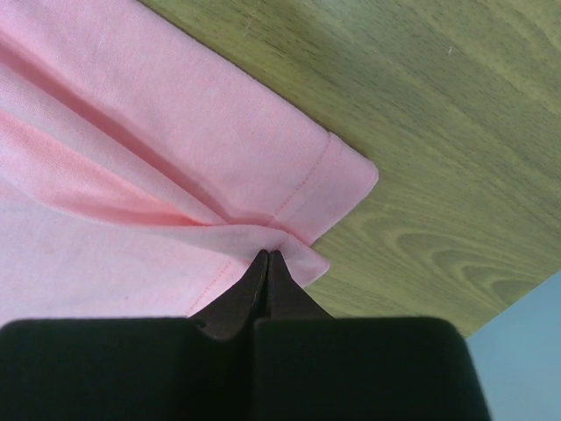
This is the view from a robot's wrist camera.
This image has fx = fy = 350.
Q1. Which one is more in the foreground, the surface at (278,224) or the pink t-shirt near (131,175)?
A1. The nearer one is the pink t-shirt near (131,175).

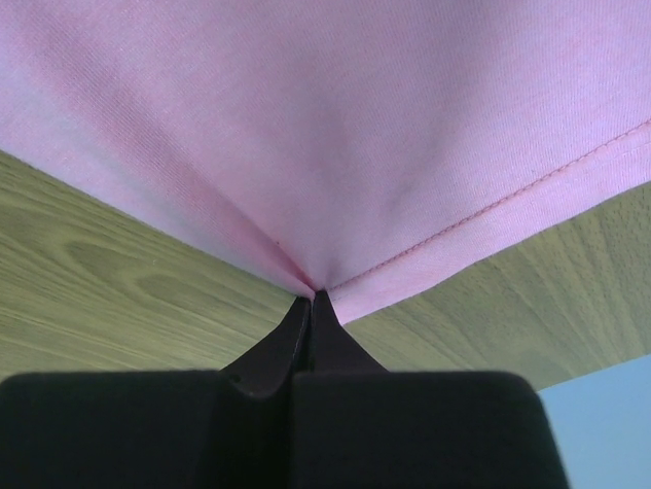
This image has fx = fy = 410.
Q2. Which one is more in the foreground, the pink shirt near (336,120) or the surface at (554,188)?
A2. The nearer one is the pink shirt near (336,120).

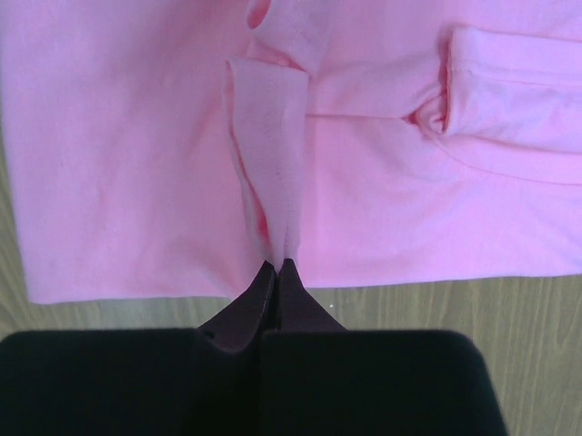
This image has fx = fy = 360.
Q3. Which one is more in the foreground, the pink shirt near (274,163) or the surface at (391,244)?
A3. The nearer one is the pink shirt near (274,163).

